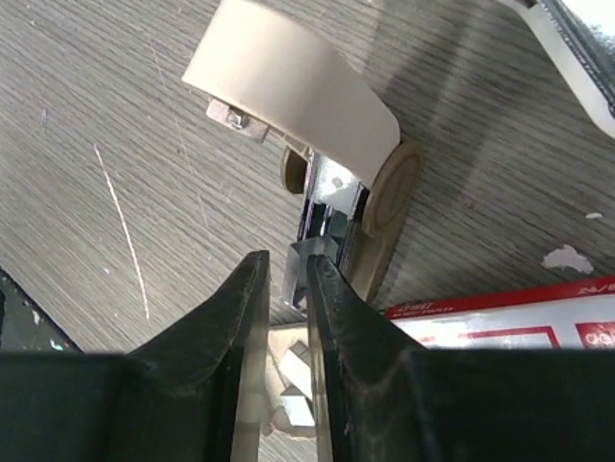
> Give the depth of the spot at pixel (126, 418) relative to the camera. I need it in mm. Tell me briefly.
The z-distance from the camera to the spot at pixel (126, 418) is 41 millimetres.
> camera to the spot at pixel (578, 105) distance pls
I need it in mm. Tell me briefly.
From the lens, the spot at pixel (578, 105) is about 117 millimetres away.
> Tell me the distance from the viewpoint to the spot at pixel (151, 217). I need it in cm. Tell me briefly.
The spot at pixel (151, 217) has a depth from the camera of 22.0 centimetres.
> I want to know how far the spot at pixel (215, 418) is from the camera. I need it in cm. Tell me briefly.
The distance from the camera to the spot at pixel (215, 418) is 6.4 centimetres.
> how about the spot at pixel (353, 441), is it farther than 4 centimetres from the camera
yes
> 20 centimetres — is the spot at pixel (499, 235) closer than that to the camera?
yes
